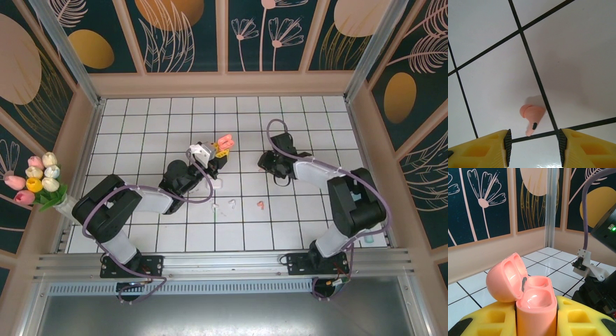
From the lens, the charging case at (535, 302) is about 3.0 inches away.
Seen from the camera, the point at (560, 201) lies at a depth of 28.9 inches.
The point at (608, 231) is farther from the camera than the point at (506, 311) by 4.4 inches.
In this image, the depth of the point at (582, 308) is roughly 2.8 inches.
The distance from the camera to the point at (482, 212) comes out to 20.3 inches.
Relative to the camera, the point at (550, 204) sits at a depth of 29.9 inches.
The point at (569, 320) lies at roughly 2.7 inches from the camera.
